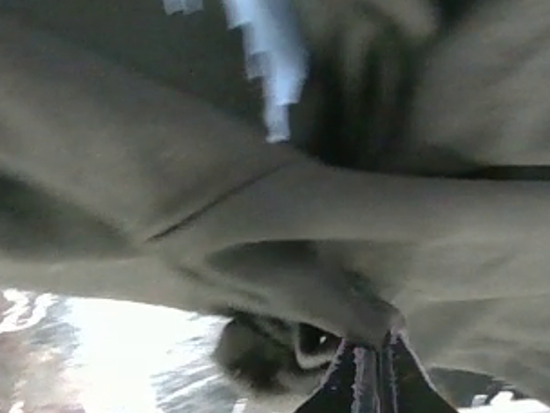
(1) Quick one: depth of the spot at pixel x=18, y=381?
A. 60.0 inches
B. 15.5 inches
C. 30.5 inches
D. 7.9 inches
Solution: D.
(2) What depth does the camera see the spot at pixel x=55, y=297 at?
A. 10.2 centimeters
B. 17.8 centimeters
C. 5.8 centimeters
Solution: B.
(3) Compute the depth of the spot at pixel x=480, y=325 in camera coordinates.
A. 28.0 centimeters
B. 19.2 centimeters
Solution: B.
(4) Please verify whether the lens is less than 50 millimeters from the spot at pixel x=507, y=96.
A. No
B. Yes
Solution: A.
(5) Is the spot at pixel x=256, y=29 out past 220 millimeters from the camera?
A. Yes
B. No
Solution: B.
